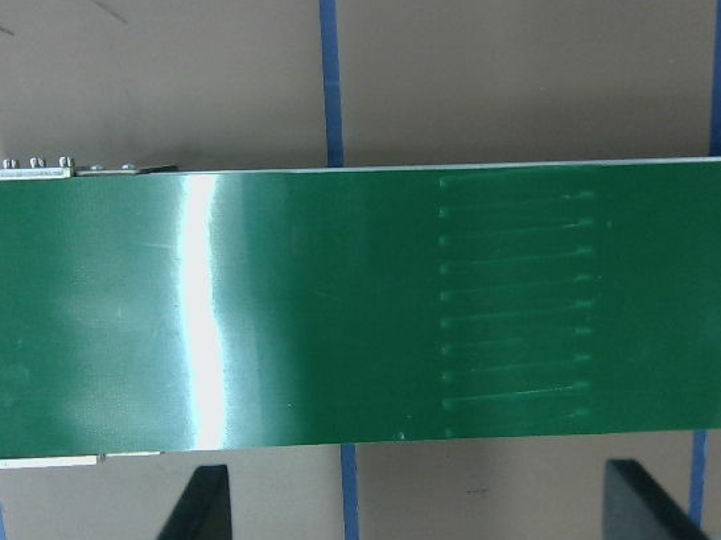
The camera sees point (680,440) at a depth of 41.9 centimeters.
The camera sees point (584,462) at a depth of 42.1 centimeters.
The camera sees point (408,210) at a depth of 31.8 centimeters.
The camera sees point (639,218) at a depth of 32.0 centimeters.
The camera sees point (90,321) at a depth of 32.6 centimeters.
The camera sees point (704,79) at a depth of 37.3 centimeters.
